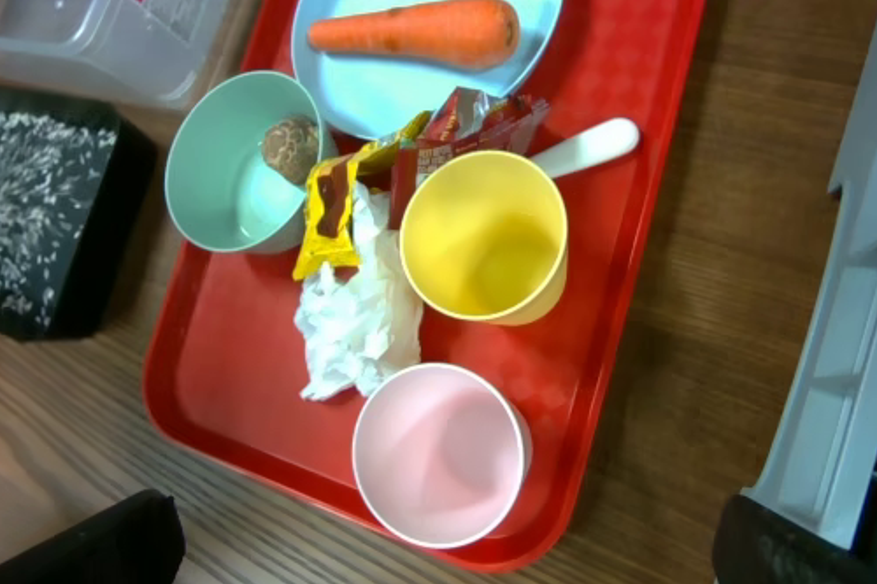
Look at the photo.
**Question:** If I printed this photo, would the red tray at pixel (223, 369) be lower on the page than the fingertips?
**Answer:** No

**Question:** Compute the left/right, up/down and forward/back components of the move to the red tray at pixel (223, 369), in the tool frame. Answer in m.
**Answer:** 0.150 metres to the left, then 0.124 metres down, then 0.262 metres forward

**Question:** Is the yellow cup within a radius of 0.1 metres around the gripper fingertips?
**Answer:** No

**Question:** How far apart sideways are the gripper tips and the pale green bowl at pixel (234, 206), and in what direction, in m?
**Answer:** 0.150 metres to the left

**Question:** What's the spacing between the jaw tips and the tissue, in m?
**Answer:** 0.210 metres

